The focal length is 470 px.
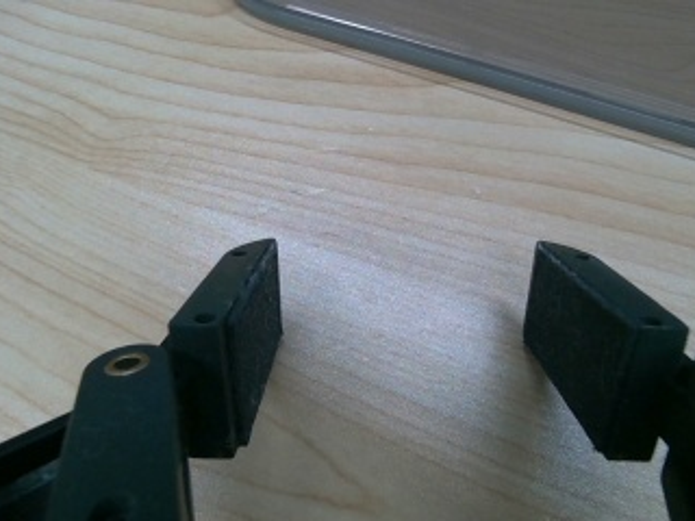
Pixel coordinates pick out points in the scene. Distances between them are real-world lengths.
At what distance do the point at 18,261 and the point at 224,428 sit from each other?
0.278 ft

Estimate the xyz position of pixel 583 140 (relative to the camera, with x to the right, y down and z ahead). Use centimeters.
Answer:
(6.8, -3.5, 13.3)

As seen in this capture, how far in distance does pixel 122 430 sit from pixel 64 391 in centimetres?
6.2

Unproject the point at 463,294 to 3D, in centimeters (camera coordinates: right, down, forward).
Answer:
(2.8, 0.8, 11.0)

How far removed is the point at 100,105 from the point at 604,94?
0.153 metres

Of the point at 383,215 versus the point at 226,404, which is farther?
the point at 383,215

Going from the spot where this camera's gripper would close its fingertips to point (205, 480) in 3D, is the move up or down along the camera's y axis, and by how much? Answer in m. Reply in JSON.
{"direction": "down", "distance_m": 0.036}

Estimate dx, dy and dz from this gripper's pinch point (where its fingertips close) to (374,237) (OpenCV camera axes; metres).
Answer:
(-0.006, -0.012, 0.007)

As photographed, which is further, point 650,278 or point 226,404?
point 650,278

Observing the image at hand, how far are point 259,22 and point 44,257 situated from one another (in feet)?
0.336

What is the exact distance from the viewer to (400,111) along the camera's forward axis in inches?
5.51

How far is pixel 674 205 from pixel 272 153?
109mm

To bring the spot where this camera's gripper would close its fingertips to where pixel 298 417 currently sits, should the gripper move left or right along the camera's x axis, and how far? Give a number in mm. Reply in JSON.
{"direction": "left", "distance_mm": 23}

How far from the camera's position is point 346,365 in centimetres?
10.3

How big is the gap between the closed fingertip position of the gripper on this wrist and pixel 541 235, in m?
0.038

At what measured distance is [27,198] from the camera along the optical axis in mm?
128

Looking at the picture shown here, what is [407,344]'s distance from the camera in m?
0.105

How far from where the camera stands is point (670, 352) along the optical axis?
0.062 metres

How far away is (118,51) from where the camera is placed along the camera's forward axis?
0.516 feet

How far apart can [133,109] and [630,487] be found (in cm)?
15.9

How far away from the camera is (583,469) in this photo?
3.58 inches

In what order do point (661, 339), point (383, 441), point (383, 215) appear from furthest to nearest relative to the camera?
point (383, 215), point (383, 441), point (661, 339)

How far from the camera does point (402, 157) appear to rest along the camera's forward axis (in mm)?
132

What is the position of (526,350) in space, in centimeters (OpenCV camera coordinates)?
(4.0, 2.0, 10.4)

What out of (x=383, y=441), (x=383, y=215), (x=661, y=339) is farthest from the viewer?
(x=383, y=215)

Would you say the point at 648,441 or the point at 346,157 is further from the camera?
the point at 346,157

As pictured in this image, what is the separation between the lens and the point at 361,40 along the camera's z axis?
0.507 ft
